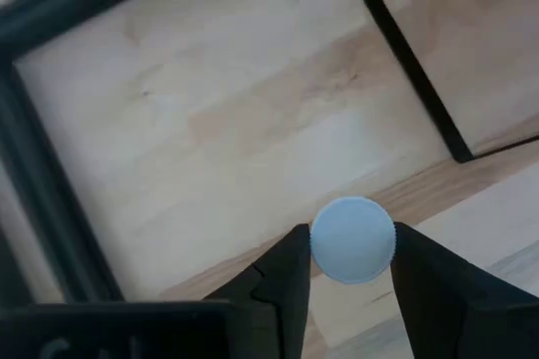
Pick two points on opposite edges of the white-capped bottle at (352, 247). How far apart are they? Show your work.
True span ≈ 2.7 cm
Opposite edges: (352, 196), (352, 283)
Span in pixels = 283 − 196 = 87 px
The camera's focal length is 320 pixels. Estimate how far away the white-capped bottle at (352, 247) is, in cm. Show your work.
Distance from the camera = focal length × true span ÷ span in pixels = 320 × 2.7 ÷ 87 = 9.9 cm
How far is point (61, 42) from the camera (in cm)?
22.6
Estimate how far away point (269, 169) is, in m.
0.22
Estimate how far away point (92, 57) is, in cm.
22.5
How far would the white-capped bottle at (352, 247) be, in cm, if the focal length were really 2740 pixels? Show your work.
Distance from the camera = focal length × true span ÷ span in pixels = 2740 × 2.7 ÷ 87 = 85.0 cm
